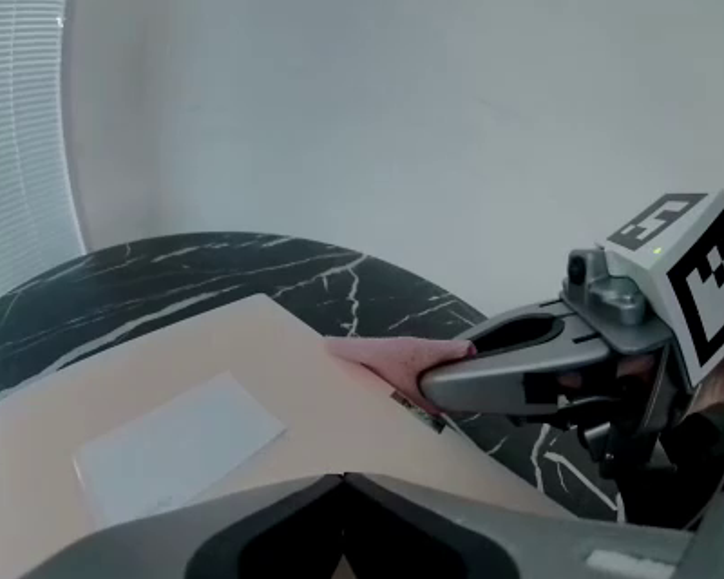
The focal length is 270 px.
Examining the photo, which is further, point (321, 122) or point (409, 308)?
point (321, 122)

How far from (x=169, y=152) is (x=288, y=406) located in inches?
43.14

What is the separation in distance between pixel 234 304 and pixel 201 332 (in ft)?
0.138

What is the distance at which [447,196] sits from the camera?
64.5 centimetres

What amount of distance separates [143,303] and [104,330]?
0.191 feet

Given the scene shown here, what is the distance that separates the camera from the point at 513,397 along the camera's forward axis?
0.405ft

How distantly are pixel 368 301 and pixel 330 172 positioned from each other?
18.84 inches

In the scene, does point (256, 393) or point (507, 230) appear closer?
point (256, 393)

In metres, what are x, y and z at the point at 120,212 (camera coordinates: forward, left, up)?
(0.816, 0.893, 0.325)

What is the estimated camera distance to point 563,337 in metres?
0.128

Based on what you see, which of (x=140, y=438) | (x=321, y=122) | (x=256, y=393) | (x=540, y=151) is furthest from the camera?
(x=321, y=122)

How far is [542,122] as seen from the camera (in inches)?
20.31

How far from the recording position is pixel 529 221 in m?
0.603

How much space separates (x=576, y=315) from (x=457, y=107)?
60.5 cm

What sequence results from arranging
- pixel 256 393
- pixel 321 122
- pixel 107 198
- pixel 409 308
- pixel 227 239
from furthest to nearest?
pixel 107 198 → pixel 321 122 → pixel 227 239 → pixel 409 308 → pixel 256 393

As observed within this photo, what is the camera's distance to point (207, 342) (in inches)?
6.36

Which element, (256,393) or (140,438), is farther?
(256,393)

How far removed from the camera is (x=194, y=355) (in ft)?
0.489

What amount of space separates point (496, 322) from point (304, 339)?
0.446 ft

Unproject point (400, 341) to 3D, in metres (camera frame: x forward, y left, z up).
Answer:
(0.174, -0.026, -0.033)

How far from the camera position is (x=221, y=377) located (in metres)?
0.140

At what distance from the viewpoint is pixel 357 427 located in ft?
0.436

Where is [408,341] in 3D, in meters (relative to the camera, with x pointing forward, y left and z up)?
(0.172, -0.030, -0.033)
